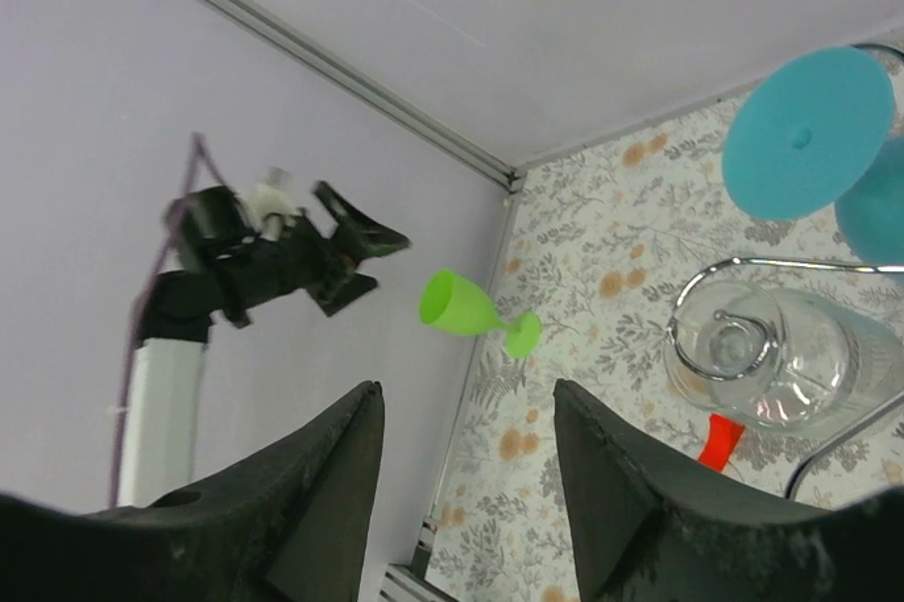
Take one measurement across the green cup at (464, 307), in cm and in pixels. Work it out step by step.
Actual span: about 18.8 cm
Opposite edges: (423, 292), (539, 335)
Apparent span = sqrt((539 - 423)^2 + (335 - 292)^2) = 124 px
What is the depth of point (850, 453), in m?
0.483
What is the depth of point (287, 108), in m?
0.853
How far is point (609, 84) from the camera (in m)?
0.777
